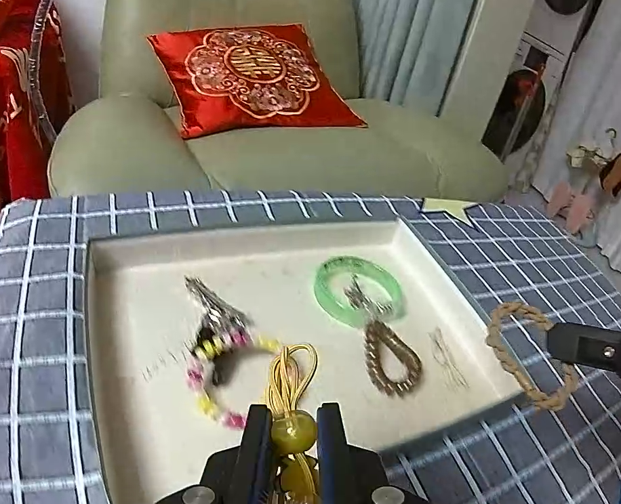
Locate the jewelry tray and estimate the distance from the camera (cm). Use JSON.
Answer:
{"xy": [114, 496], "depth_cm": 15.9}

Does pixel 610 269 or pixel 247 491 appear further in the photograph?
pixel 610 269

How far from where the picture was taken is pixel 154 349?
263mm

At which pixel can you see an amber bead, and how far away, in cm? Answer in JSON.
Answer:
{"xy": [291, 388], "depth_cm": 13.0}

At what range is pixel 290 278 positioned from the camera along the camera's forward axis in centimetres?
35.1

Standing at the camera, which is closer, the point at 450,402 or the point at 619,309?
the point at 450,402

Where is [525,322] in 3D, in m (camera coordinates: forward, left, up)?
(0.386, -0.221, -0.066)

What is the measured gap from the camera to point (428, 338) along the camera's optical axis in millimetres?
331

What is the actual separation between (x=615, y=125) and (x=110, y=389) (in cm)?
257.8

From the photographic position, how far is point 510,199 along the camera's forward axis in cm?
217.3

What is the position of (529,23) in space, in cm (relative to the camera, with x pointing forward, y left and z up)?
(152.5, -99.2, 108.3)

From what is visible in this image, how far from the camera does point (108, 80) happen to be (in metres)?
0.957

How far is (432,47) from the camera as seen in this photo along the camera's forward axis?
3.691 feet

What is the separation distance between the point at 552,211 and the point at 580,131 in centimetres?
53.1

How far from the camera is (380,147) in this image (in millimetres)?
879

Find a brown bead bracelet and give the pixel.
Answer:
[390, 362]

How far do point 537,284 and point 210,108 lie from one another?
685 millimetres

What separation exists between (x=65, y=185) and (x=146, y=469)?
478 mm

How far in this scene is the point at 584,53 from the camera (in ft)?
6.250

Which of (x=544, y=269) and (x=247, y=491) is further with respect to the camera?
(x=544, y=269)
